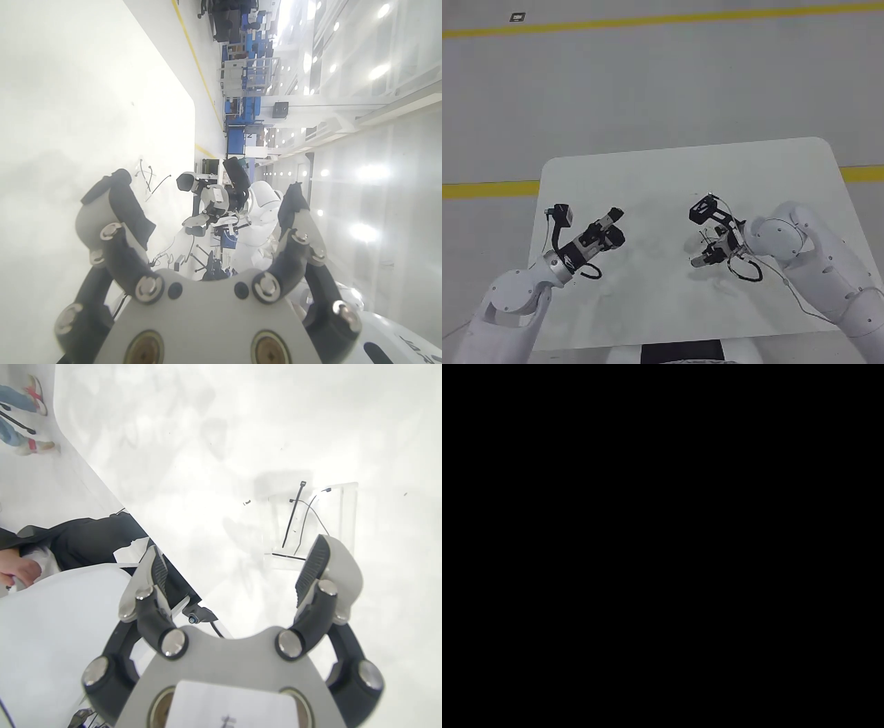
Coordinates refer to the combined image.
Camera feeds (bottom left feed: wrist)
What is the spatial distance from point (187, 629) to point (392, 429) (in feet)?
0.79

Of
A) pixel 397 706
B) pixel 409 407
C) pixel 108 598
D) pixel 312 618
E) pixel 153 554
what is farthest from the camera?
pixel 108 598

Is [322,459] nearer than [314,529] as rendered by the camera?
Yes

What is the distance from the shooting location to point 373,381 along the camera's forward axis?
146 millimetres

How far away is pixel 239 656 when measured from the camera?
2.22 inches

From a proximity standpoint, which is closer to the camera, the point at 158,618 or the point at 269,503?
the point at 158,618

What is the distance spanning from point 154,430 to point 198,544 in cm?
20.5

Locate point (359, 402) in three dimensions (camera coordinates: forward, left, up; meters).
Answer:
(0.154, -0.126, 0.132)

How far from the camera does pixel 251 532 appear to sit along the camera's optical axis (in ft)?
0.77

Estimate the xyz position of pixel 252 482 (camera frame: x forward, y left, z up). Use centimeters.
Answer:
(21.5, -2.6, 7.3)

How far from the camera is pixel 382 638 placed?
0.649 ft

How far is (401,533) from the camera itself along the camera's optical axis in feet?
0.54

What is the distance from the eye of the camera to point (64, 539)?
695 mm

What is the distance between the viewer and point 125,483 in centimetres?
31.7

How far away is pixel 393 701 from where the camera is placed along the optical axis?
21.1cm

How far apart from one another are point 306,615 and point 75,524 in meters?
1.03

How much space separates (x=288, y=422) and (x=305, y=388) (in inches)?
1.33
